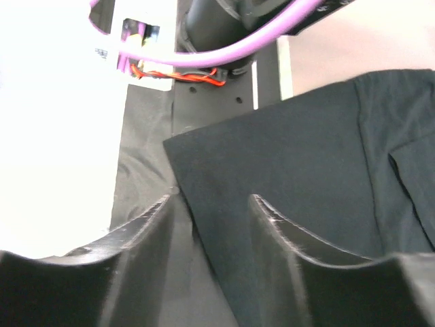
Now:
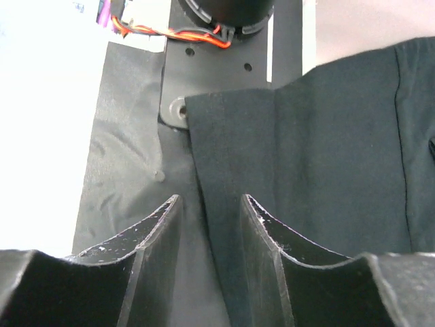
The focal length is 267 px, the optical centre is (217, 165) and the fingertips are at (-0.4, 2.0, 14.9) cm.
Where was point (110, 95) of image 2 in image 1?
[131, 126]
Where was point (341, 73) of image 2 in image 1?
[312, 102]
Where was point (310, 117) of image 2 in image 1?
[290, 138]
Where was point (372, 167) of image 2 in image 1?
[344, 178]
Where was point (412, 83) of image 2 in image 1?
[370, 107]
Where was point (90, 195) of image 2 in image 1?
[119, 208]
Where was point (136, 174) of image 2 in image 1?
[155, 189]
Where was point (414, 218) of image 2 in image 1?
[382, 218]
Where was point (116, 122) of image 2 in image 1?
[137, 147]
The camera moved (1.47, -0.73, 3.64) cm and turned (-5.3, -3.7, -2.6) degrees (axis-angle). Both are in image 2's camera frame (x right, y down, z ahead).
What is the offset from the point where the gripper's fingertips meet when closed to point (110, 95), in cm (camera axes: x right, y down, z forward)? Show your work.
In image 1: (131, 126)
Lens distortion: small
Corrected for the turn = (131, 126) rotated by (5.3, 3.7, 2.6) degrees = (151, 98)
Shift in x = 151 - 110 = 41 px
Pixels from centre = 151 - 217 = -66 px
Depth = (focal length * move right - pixels from centre * move ahead) / shift = (267 * 1.47 - (-66) * 3.64) / 41 = (392.49 - (-240.24)) / 41 = 632.73 / 41 = 15.4 cm
Right of the camera = (x - centre x) * depth / focal length = (110 - 217) * 15.4 / 267 = -6.2 cm
Down from the camera = (y - centre y) * depth / focal length = (95 - 165) * 15.4 / 267 = -4.0 cm
From the fingertips = (right, down, depth) - fingertips = (-6.2, -4.0, 15.4) - (-0.4, 2.0, 14.9) = (-5.8, -6.0, 0.5) cm
If I closed now, would that point be between the fingertips? no
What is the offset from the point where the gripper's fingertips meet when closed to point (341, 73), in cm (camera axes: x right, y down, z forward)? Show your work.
In image 1: (312, 102)
Lens distortion: small
Corrected for the turn = (312, 102) rotated by (5.3, 3.7, 2.6) degrees = (338, 78)
Shift in y = 78 - 73 = 5 px, too small to triangulate
Depth by eye ~ 21.7 cm
Right of the camera ~ 10.2 cm
Down from the camera ~ -7.6 cm
From the fingertips = (right, down, depth) - fingertips = (10.2, -7.6, 21.7) - (-0.4, 2.0, 14.9) = (10.6, -9.6, 6.8) cm
If I closed now, would that point be between the fingertips? no
